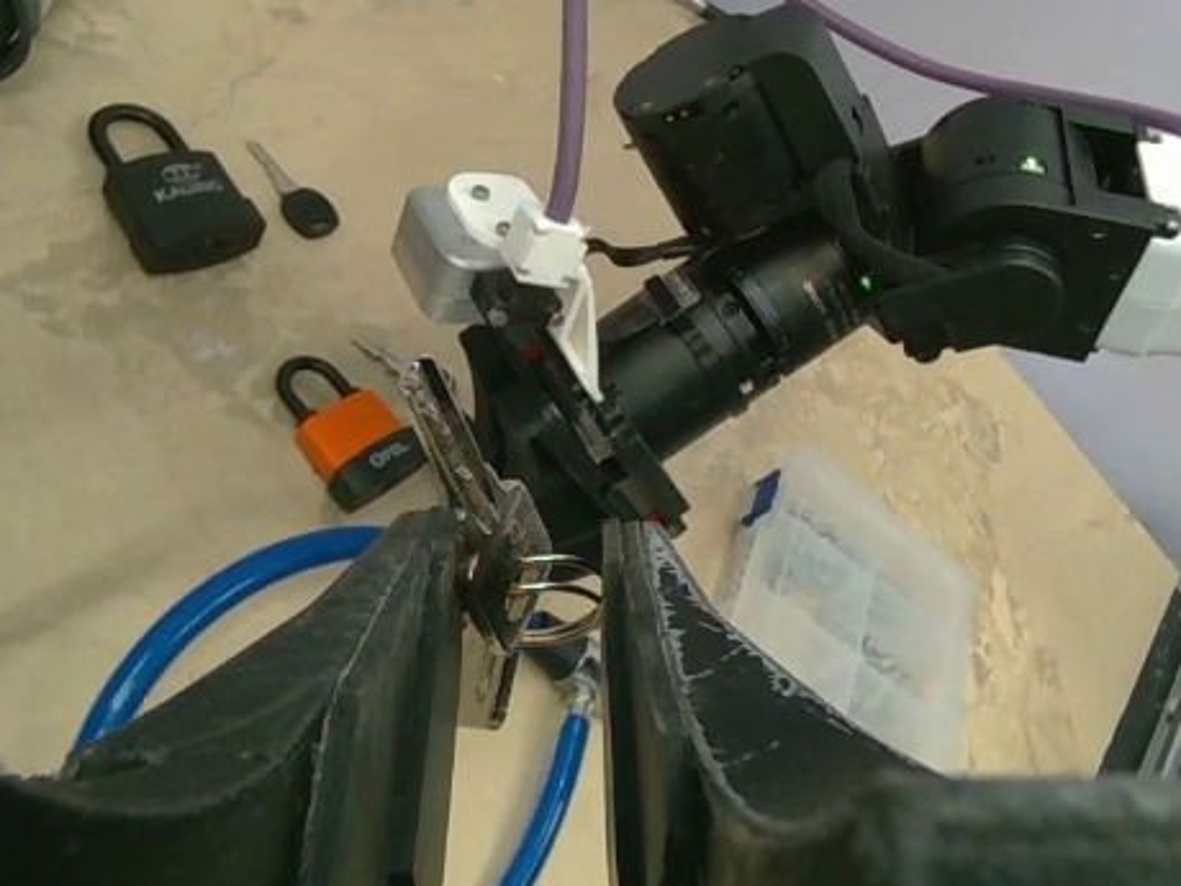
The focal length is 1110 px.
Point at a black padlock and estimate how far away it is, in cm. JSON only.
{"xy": [193, 222], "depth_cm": 48.2}
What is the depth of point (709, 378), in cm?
38.4
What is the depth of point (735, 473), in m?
0.624
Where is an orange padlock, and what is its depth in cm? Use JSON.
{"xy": [360, 445], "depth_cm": 47.3}
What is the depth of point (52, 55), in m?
0.521
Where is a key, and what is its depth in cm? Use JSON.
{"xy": [306, 209], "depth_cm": 55.0}
